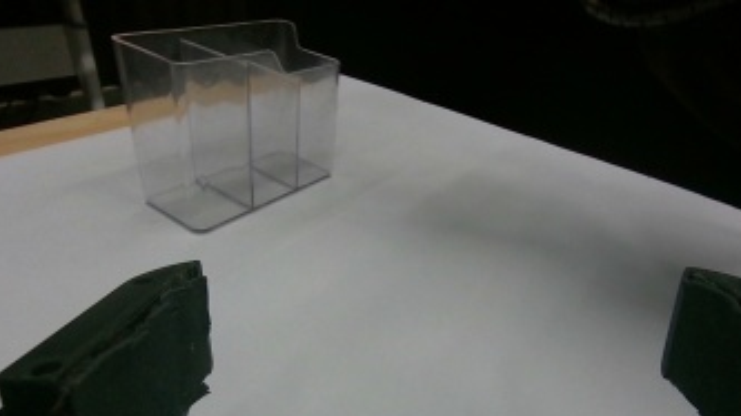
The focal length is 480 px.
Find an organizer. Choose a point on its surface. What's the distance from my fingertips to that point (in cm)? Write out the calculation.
Where the fingertips would meet: at (432, 299), depth ≈ 11.4 cm
Organizer: at (230, 94), depth ≈ 27.0 cm
Ahead = object depth - fingertip depth = 27.0 - 11.4 = 15.6 cm
Right of the fingertips ≈ -10.0 cm
Down from the fingertips ≈ -10.5 cm
Total distance = sqrt(ahead^2 + right^2 + down^2) = sqrt(15.6^2 + (-10.0)^2 + (-10.5)^2) = 21.3 cm
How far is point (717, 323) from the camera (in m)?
0.078
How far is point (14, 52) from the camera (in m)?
1.439
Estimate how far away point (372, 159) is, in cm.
41.7
